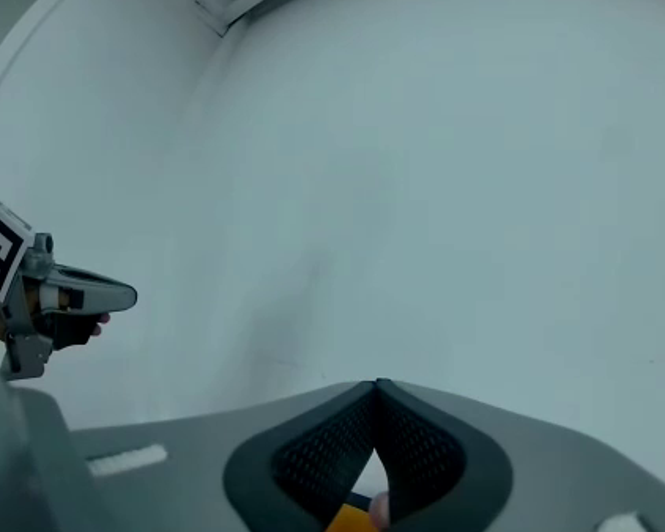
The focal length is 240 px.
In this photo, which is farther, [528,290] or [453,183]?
[453,183]

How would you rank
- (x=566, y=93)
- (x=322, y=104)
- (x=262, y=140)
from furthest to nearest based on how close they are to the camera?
(x=262, y=140)
(x=322, y=104)
(x=566, y=93)

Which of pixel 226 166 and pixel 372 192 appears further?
pixel 226 166

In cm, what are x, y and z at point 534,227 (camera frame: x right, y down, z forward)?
(34.9, -7.0, 32.1)

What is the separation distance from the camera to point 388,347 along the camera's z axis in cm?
44.6

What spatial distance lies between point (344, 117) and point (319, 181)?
0.637ft

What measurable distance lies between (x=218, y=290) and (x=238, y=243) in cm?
16.7

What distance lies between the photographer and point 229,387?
2.221 ft

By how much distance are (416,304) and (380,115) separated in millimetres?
459

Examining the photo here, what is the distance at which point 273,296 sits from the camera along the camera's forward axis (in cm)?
62.3

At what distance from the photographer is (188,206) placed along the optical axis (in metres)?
0.945

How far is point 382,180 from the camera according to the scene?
49.6 centimetres

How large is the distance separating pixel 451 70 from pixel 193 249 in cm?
100.0

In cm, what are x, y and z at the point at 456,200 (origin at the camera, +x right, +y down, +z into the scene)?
(23.2, -12.8, 40.5)

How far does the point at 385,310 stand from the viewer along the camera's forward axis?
459 mm

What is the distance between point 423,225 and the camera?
0.436m

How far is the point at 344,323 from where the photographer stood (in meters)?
0.506

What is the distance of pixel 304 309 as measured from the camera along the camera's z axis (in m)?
0.566

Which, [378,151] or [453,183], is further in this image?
[378,151]

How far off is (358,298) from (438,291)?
16.8 cm

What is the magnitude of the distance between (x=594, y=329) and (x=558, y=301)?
8.5cm

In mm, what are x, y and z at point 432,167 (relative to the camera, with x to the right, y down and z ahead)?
(199, -205, 437)

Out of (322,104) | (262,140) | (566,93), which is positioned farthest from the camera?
(262,140)
